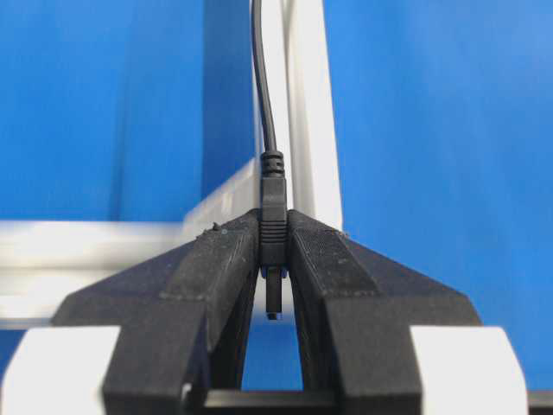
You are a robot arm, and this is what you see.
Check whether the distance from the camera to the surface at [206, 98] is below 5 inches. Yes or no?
no
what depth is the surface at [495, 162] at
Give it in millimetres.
242 millimetres
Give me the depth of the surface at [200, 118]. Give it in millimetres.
230 millimetres
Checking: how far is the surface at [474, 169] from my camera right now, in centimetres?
23.8 centimetres
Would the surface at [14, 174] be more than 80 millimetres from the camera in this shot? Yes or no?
yes
